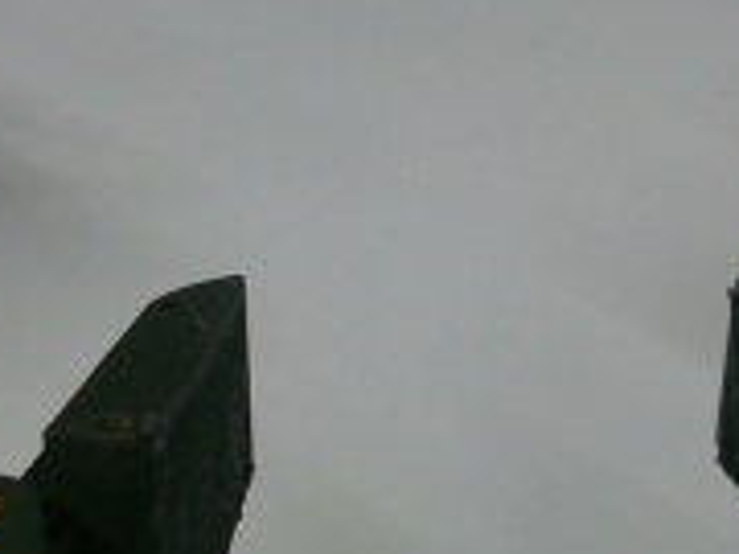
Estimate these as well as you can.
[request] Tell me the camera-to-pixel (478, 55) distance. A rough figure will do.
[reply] 33 cm
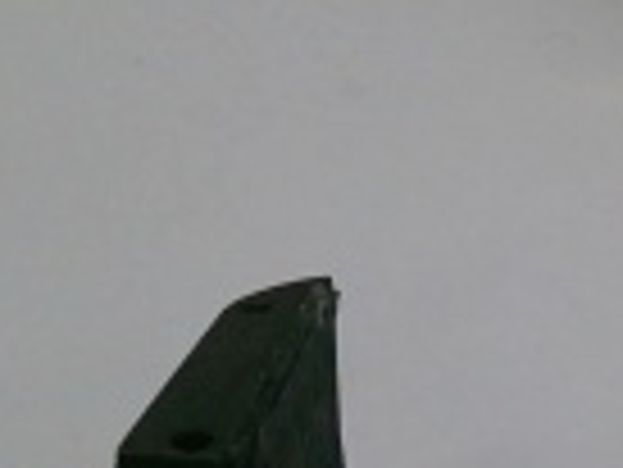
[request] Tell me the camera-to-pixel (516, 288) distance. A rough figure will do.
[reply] 24 cm
